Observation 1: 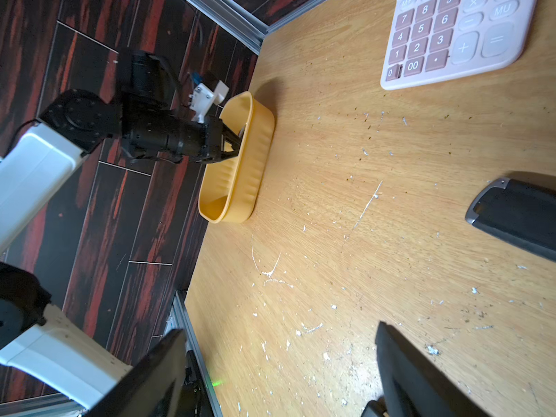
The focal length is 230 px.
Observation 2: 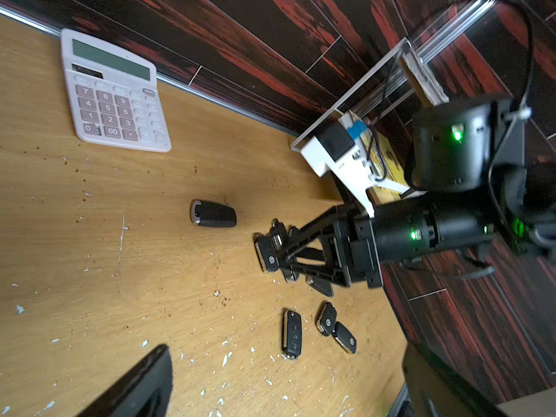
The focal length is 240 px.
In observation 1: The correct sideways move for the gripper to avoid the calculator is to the left.
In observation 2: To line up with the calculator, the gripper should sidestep left.
